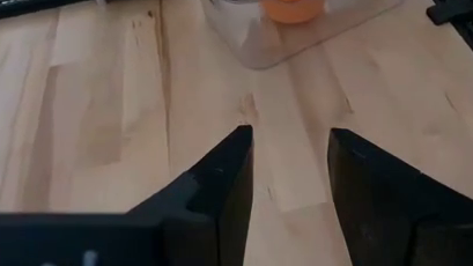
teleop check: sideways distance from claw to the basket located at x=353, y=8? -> Right: 98 mm
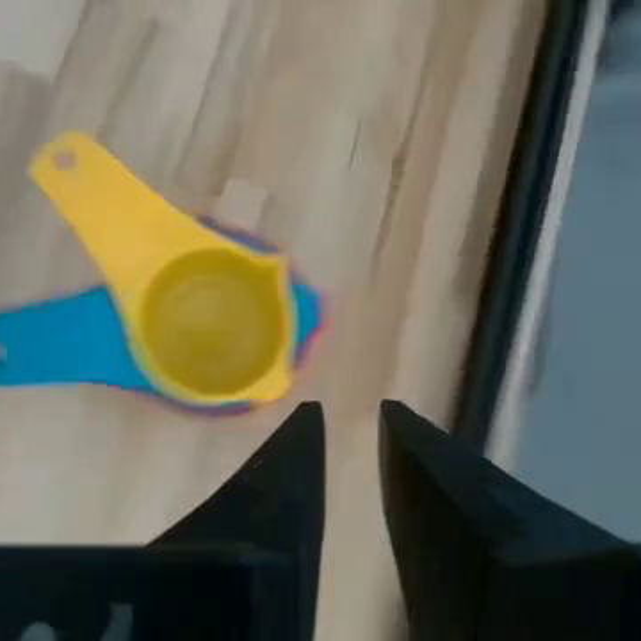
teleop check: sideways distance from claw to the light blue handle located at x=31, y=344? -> Left: 116 mm
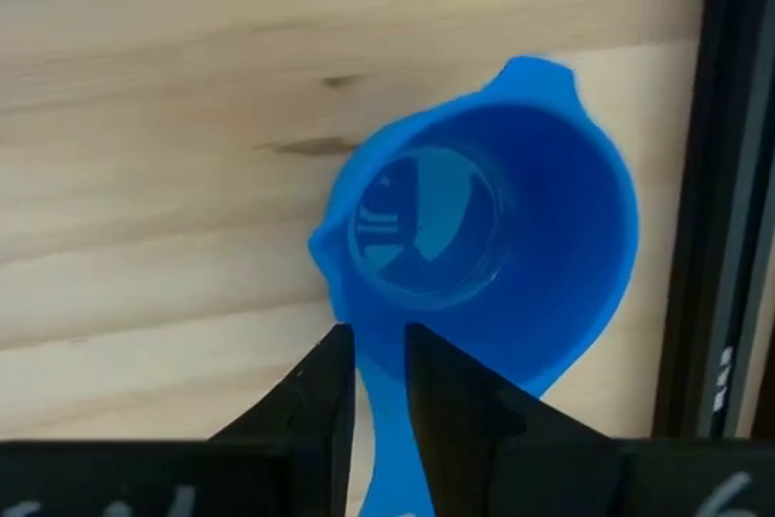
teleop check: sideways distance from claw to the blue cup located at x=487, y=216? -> Right: 43 mm
